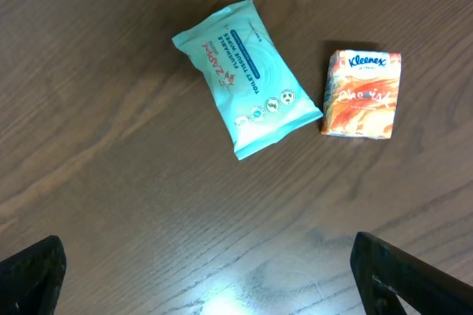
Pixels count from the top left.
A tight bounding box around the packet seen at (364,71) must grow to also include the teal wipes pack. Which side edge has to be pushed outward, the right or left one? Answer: Left.
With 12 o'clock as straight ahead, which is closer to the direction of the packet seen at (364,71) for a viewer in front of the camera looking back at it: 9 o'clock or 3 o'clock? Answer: 9 o'clock.
